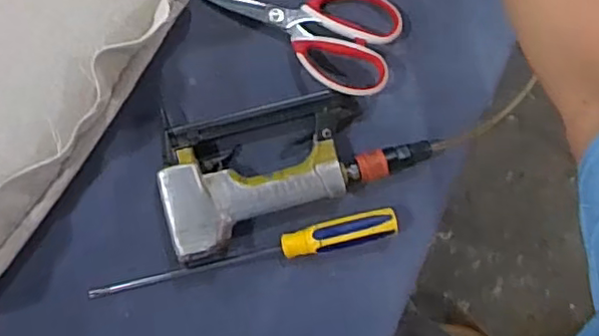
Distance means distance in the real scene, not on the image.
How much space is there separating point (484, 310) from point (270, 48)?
3.248 ft

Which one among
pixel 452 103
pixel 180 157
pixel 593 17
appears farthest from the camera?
pixel 452 103

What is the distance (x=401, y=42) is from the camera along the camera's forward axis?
0.60 metres

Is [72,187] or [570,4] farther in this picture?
[72,187]

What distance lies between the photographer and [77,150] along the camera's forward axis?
1.809 ft

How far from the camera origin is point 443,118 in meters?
0.61

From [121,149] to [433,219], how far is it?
31.5 centimetres

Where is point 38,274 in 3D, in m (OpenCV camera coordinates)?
(-0.243, 0.099, 0.589)

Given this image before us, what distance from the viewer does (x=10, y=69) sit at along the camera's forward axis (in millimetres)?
519

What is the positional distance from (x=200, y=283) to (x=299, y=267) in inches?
3.84

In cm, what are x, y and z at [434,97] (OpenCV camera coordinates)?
(13.7, -7.1, 61.3)

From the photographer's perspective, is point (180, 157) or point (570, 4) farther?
point (180, 157)

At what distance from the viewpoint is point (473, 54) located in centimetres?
61.8

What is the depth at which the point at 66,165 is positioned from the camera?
55.4 centimetres

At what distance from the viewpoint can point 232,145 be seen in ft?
1.94

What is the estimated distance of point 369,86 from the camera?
0.58 metres

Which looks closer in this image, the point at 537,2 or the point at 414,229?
the point at 537,2

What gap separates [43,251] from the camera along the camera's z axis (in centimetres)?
58.8

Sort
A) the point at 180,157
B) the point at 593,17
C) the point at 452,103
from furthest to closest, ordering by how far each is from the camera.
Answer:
the point at 452,103 → the point at 180,157 → the point at 593,17

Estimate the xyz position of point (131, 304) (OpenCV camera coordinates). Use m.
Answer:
(-0.161, 0.131, 0.603)

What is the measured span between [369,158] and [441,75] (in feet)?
0.39

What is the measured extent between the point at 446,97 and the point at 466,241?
0.90 metres

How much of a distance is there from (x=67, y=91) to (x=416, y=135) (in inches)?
12.76
